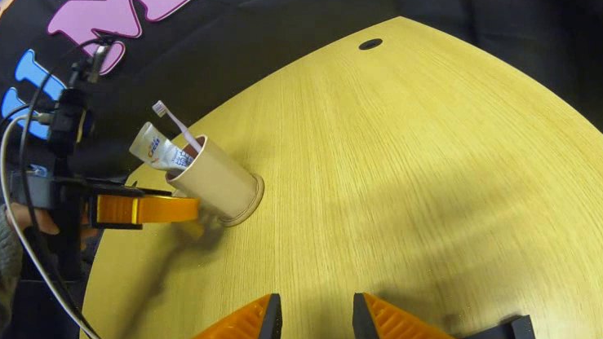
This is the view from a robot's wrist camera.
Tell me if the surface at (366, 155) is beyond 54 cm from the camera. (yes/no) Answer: No.
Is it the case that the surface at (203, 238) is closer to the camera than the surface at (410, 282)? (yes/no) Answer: No.
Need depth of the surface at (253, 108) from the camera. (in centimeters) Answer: 55.1
